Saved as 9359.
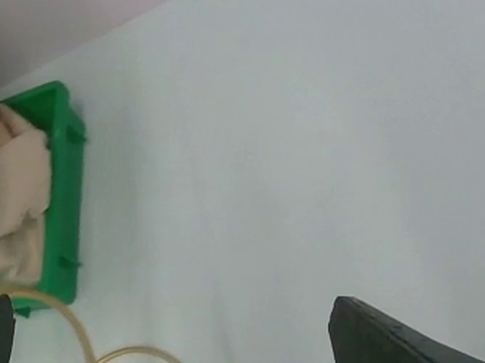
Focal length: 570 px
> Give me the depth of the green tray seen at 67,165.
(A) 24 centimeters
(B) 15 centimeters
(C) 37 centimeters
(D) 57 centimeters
(D) 57 centimeters
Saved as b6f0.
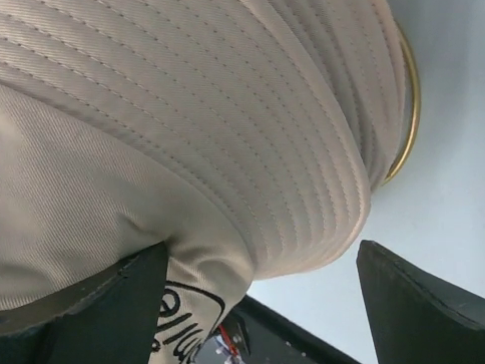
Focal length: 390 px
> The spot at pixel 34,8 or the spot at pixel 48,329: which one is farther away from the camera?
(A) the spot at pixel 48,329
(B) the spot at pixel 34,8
(B) the spot at pixel 34,8
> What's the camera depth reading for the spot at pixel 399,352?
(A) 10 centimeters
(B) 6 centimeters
(A) 10 centimeters
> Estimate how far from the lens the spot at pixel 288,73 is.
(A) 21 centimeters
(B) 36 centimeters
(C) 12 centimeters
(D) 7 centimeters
(C) 12 centimeters
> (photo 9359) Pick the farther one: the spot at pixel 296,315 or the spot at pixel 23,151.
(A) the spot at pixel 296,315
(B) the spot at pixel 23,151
(B) the spot at pixel 23,151
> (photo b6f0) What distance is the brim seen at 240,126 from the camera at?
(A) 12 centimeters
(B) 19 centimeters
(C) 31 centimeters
(A) 12 centimeters
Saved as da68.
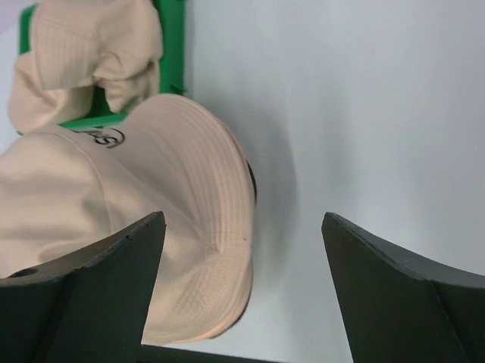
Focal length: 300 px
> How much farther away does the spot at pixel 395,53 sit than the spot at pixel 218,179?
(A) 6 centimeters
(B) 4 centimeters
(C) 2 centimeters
(A) 6 centimeters
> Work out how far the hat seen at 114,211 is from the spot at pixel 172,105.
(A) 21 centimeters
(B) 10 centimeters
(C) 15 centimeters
(C) 15 centimeters
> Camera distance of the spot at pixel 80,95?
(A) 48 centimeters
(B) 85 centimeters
(A) 48 centimeters
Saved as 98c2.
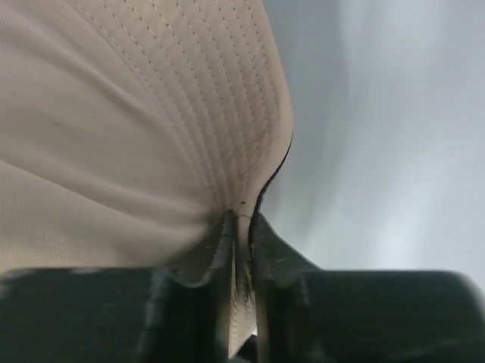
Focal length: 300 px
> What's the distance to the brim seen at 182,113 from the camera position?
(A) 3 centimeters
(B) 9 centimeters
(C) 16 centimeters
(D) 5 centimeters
(C) 16 centimeters
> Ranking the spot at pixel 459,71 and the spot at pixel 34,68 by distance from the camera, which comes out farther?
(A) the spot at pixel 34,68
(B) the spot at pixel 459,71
(B) the spot at pixel 459,71
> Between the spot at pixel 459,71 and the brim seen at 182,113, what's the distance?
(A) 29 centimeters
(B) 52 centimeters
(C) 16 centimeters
(C) 16 centimeters
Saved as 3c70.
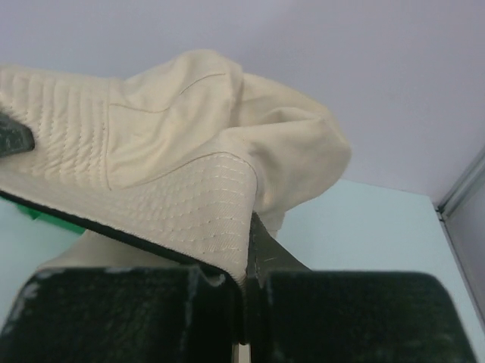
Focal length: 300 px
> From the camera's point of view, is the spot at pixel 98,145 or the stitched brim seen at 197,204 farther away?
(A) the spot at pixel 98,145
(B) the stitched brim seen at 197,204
(A) the spot at pixel 98,145
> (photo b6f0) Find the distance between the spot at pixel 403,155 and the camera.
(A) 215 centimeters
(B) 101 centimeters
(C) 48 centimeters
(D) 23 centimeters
(D) 23 centimeters
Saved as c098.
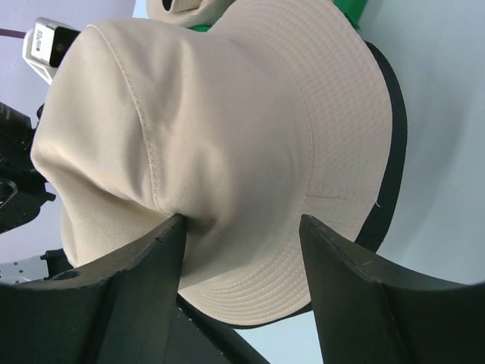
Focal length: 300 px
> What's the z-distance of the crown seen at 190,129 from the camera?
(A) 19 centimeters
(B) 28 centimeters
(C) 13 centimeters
(C) 13 centimeters
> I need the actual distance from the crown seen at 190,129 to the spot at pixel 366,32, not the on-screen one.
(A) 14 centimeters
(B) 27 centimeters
(B) 27 centimeters
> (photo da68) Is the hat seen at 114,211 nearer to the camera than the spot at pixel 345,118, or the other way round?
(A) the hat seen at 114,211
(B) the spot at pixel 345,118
(A) the hat seen at 114,211
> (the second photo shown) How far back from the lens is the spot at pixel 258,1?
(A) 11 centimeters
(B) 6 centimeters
(A) 11 centimeters
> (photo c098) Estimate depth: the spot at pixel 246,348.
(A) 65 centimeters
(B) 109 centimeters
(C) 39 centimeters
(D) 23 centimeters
(C) 39 centimeters
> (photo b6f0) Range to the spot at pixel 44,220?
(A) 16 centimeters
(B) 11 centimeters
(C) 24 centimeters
(B) 11 centimeters
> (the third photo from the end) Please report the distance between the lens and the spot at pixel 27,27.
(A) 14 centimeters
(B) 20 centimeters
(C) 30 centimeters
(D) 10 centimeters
(A) 14 centimeters
